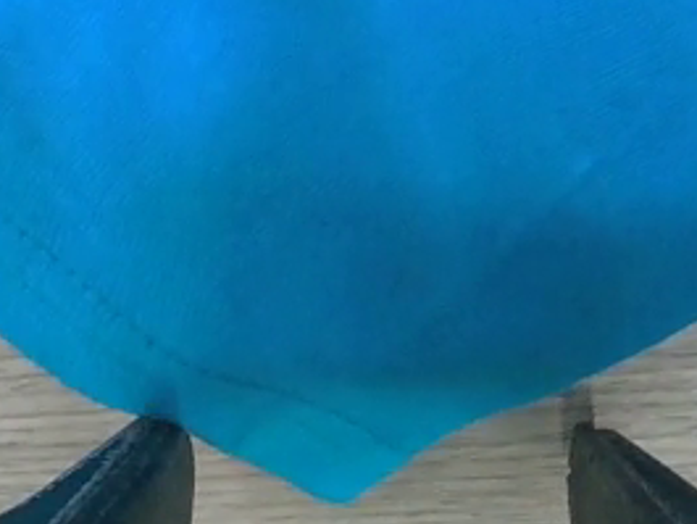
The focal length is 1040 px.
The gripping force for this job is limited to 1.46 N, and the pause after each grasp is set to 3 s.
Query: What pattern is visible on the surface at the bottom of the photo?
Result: The surface shows a streaked wood-grain pattern.
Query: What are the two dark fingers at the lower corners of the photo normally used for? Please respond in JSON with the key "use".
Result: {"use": "gripping and holding objects"}
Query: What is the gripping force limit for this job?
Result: 1.46 N
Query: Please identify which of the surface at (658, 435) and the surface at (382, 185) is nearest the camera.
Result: surface at (382, 185)
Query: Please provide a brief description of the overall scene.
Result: A large piece of bright blue fabric fills most of the view, narrowing to a point near the bottom. It lies over a light wood-look surface, and two dark gripper fingers are visible at the lower left and lower right corners.
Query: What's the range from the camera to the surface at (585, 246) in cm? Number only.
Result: 12.4
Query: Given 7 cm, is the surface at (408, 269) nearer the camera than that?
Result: No.
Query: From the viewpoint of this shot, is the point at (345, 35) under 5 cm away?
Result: No.
